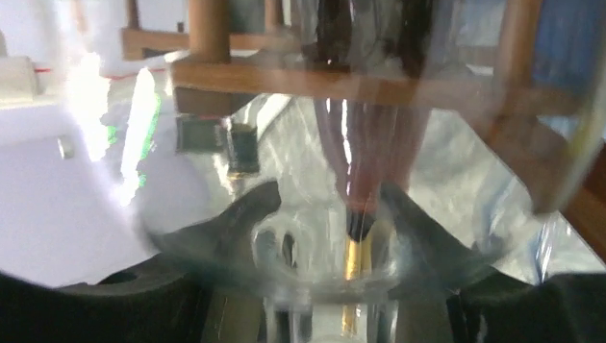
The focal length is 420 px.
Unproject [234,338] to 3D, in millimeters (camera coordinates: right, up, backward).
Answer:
(-15, -37, -97)

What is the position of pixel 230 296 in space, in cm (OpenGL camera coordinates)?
(-1.5, -2.7, -9.2)

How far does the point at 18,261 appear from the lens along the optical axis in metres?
0.86

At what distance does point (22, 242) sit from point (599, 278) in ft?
3.37

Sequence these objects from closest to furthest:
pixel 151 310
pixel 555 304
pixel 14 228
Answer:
1. pixel 555 304
2. pixel 151 310
3. pixel 14 228

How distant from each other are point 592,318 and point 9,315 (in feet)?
0.16

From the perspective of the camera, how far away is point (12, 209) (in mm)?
885

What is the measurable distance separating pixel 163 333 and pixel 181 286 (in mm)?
10

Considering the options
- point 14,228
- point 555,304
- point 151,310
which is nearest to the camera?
point 555,304

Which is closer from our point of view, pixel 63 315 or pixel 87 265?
pixel 63 315

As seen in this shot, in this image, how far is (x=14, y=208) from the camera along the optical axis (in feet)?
2.91

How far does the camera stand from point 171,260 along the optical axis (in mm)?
85

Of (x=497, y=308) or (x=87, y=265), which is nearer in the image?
(x=497, y=308)

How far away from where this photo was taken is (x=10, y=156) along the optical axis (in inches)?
35.83

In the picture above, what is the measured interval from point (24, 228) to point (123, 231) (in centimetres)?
17.8

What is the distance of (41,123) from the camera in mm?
880

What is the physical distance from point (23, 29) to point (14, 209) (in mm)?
450

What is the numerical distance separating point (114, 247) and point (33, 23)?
1.694 ft

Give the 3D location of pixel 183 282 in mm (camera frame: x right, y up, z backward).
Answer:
(-20, -18, -72)

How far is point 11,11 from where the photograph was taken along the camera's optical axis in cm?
54.3

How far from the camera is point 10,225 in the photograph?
876mm

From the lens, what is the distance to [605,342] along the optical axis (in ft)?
0.10
